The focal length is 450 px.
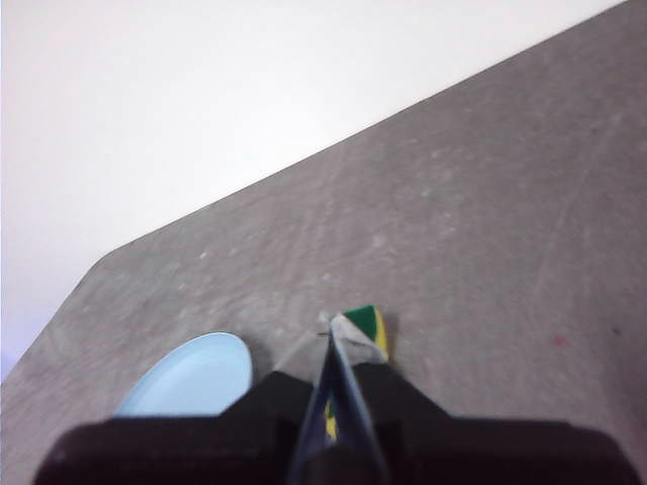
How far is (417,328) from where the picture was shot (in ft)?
1.338

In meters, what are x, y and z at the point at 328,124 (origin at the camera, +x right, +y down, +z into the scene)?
(-0.006, -0.209, 0.816)

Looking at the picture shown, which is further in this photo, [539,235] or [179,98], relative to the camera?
[179,98]

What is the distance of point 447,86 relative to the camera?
2.440 ft

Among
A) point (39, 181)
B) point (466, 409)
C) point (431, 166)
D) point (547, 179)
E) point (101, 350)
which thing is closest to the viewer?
point (466, 409)

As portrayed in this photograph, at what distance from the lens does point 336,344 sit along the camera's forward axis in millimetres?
113

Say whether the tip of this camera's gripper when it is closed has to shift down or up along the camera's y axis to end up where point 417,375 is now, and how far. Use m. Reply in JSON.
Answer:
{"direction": "down", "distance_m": 0.084}

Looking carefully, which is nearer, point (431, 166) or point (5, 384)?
point (431, 166)

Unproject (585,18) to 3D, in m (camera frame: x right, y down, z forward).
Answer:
(0.367, -0.322, 0.659)

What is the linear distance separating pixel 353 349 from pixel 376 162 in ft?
1.989

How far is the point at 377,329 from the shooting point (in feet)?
1.286

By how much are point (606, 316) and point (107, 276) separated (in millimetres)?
940

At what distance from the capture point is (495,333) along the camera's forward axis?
0.361 metres

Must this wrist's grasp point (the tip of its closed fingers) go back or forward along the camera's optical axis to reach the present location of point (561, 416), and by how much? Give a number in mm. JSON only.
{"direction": "forward", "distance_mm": 158}

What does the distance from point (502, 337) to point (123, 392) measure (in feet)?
1.606

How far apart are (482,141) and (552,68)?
156mm

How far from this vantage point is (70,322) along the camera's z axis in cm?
89.6

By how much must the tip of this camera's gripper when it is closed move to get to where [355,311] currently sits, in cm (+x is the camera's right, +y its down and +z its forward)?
(2.2, 3.9, 28.1)

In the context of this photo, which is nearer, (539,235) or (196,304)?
(539,235)

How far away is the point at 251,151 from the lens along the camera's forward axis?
0.871 m

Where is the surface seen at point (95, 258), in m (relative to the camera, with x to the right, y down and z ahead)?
(-0.575, 0.041, 1.117)

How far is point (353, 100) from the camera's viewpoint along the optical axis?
780mm

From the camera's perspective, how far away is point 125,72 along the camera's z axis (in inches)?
31.38

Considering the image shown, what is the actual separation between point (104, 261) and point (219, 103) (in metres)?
0.516

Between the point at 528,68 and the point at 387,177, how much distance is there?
255mm

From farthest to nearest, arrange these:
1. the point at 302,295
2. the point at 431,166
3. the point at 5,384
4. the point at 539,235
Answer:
the point at 5,384 > the point at 431,166 > the point at 302,295 > the point at 539,235

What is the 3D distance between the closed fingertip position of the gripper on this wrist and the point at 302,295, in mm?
411
